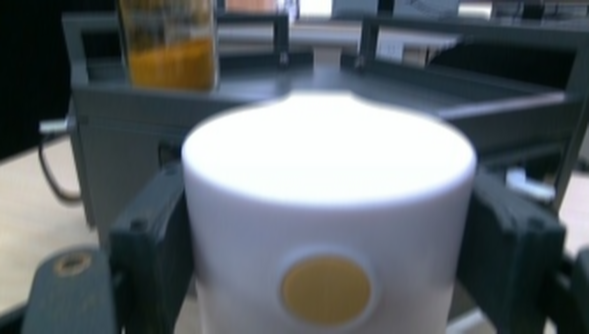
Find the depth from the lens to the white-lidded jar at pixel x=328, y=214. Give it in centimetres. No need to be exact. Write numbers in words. Six centimetres.
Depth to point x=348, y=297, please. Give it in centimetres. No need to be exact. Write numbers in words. Seven centimetres.
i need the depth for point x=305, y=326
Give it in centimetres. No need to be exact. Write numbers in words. Seven centimetres.
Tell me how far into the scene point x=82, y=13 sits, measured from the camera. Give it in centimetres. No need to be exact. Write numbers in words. One hundred forty-one centimetres.
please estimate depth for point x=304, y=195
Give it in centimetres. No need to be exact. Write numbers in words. Six centimetres.
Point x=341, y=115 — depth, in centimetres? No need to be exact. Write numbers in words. Nine centimetres.
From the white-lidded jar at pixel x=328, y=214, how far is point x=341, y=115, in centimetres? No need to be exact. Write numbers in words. Four centimetres.
